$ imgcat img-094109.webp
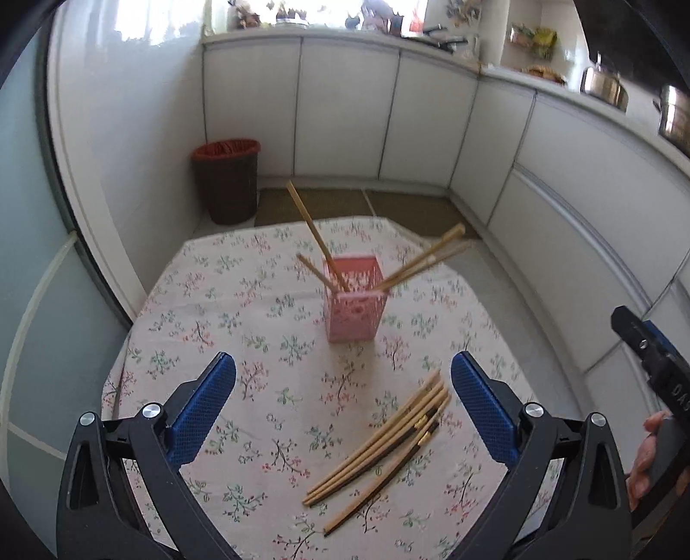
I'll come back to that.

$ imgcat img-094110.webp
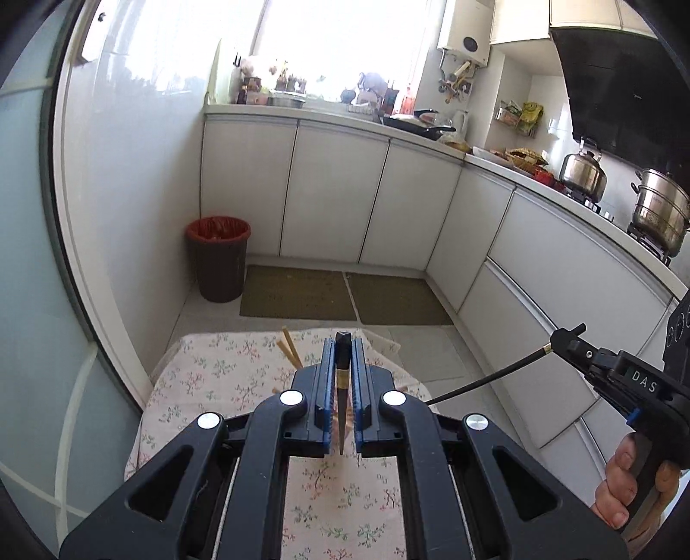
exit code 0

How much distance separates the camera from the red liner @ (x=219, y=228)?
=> about 41.3 inches
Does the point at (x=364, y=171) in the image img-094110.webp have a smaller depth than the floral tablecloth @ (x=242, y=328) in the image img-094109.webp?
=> no
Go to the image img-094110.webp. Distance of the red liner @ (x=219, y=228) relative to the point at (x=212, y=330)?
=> about 17.3 inches
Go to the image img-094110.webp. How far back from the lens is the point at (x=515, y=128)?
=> about 47.0 inches
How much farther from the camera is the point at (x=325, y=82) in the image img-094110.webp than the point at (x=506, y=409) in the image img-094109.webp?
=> 48.9 inches
